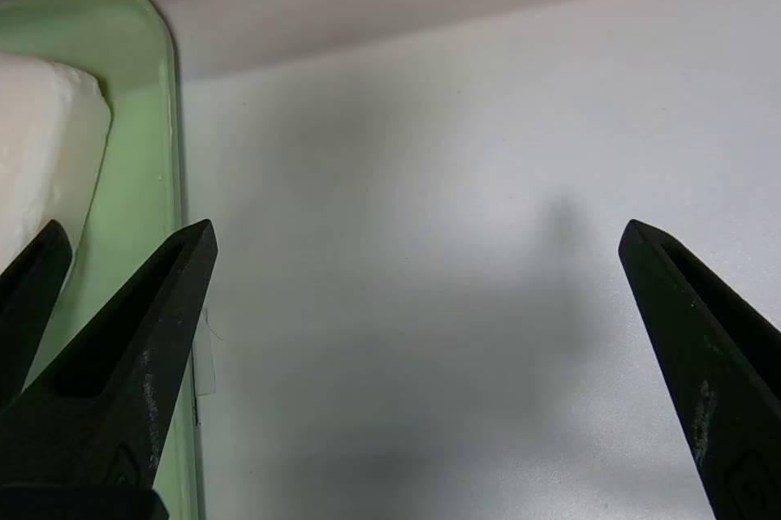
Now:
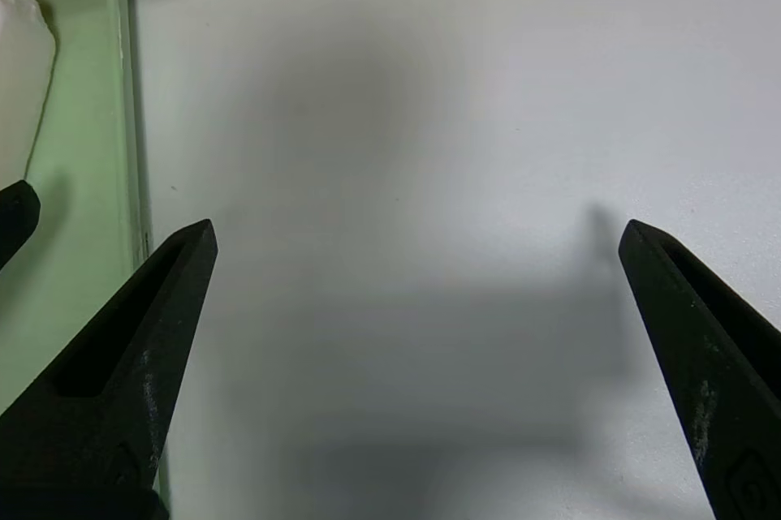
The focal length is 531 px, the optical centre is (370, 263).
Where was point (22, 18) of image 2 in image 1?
[86, 94]
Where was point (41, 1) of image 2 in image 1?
[100, 79]
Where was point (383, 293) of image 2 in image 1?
[404, 335]
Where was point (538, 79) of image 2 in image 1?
[536, 148]
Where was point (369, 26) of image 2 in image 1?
[388, 101]
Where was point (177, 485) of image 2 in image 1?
[218, 511]
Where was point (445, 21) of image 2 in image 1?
[454, 98]
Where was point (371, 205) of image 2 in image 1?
[392, 258]
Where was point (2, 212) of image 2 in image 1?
moved
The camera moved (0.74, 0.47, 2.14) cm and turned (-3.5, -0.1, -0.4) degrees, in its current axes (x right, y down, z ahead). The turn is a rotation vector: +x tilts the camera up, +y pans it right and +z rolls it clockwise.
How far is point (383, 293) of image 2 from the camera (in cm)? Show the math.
Same point in image 1: (404, 335)
Lens distortion: small
Corrected for the turn = (404, 335) rotated by (3.5, 0.1, 0.4) degrees = (404, 302)
Parallax in x = 404 - 383 = 21 px
Pixels from centre = 404 - 370 = 34 px
Depth = (focal length · move right - pixels from centre · move ahead) / parallax = (531 · 0.74 - 34 · 2.14) / 21 = (392.94 - 72.76) / 21 = 320.18 / 21 = 15.2 cm
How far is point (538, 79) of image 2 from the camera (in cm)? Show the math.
Same point in image 1: (536, 148)
Lens distortion: small
Corrected for the turn = (536, 148) rotated by (3.5, 0.1, 0.4) degrees = (540, 115)
Parallax in y = 115 - 79 = 36 px
Pixels from centre = 115 - 263 = -148 px
Depth = (focal length · move down - pixels from centre · move ahead) / parallax = (531 · 0.47 - (-148) · 2.14) / 36 = (249.57 - (-316.72)) / 36 = 566.29 / 36 = 15.7 cm
